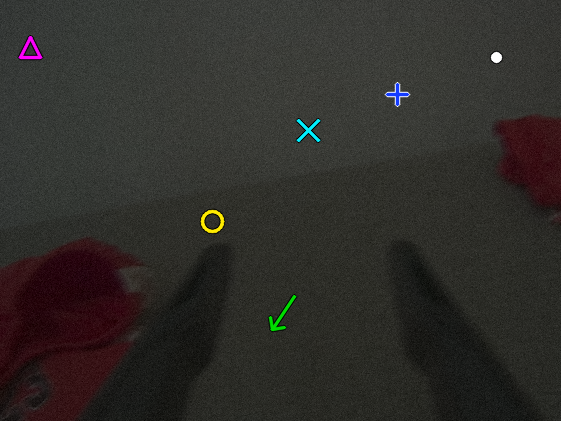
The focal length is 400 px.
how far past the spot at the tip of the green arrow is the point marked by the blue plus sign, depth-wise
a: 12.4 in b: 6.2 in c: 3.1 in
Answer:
a
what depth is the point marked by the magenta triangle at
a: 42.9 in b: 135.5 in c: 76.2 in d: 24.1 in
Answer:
d
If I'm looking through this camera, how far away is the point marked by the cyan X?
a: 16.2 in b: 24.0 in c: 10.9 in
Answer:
b
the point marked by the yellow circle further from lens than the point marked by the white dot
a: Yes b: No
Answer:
b
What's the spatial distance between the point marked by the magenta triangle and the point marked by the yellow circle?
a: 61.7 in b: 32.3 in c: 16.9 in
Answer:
c
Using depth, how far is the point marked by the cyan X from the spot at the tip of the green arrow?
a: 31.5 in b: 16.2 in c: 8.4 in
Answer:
b
